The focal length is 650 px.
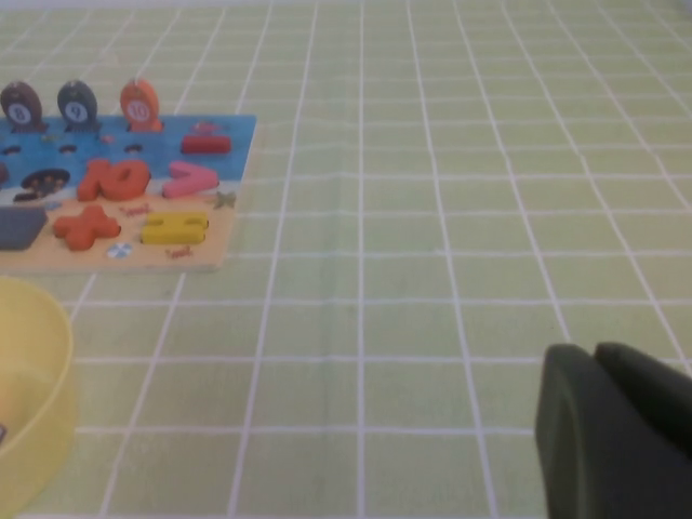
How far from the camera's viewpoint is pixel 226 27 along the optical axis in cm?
62.0

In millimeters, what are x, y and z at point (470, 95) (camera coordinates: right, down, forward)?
(100, -127, 488)

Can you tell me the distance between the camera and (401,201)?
0.387 m

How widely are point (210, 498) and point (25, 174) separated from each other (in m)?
0.271

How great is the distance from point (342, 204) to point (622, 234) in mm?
155

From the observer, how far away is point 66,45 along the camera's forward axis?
60.3 cm

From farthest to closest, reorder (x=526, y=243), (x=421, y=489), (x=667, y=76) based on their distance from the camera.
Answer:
1. (x=667, y=76)
2. (x=526, y=243)
3. (x=421, y=489)

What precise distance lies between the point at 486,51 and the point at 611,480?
525 mm

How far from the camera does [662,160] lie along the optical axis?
1.329ft

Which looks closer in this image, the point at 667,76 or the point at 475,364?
the point at 475,364

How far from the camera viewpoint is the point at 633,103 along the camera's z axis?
0.464m

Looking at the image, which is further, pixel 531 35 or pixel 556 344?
pixel 531 35

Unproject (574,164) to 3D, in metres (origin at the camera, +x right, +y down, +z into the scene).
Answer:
(0.147, -0.063, 0.407)

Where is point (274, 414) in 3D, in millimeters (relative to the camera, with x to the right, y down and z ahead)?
(-26, 62, 273)

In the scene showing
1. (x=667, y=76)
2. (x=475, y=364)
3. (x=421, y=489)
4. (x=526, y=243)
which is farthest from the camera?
(x=667, y=76)

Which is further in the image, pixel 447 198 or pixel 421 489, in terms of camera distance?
pixel 447 198

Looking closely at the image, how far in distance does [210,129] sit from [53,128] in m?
0.113

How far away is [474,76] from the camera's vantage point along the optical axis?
0.513 meters

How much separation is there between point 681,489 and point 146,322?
0.282m

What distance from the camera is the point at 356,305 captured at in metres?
0.321

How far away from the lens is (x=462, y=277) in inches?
13.10

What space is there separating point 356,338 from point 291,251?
7.6cm

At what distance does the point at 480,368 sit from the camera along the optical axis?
286 millimetres
